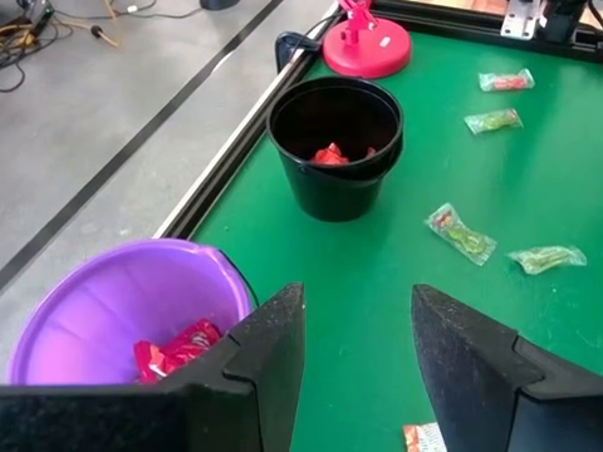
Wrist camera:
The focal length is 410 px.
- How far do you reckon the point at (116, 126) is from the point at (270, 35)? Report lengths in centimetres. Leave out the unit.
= 99.5
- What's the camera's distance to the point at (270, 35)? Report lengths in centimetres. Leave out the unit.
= 233.0
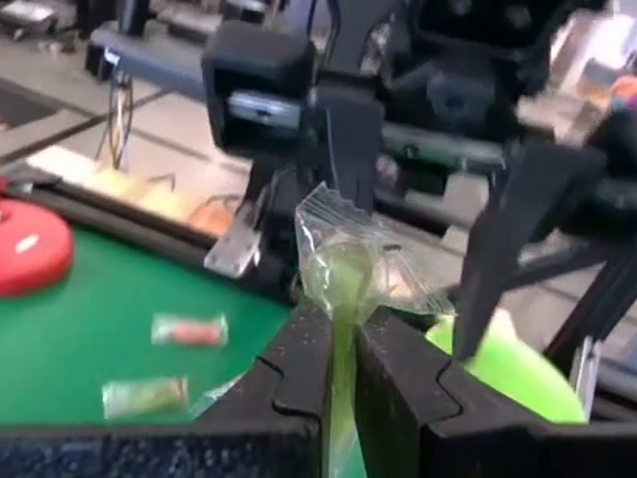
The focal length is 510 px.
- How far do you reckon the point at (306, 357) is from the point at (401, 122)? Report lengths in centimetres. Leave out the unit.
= 14.0
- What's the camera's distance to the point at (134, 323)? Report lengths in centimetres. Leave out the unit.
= 51.8
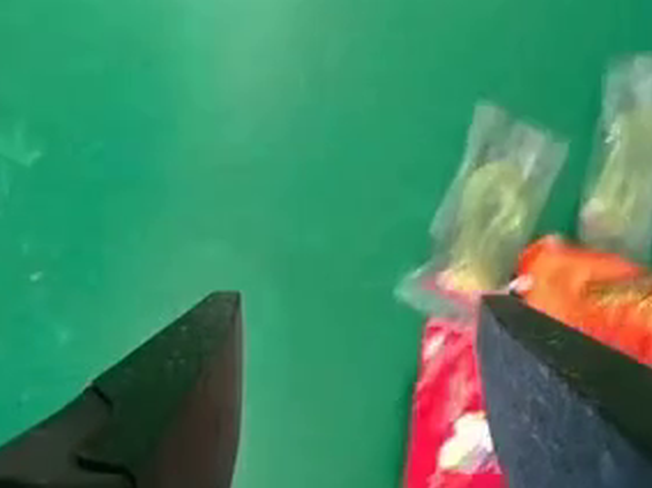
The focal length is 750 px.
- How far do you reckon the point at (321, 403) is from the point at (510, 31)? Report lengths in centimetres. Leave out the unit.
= 14.7
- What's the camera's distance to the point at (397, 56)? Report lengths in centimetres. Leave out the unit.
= 24.9
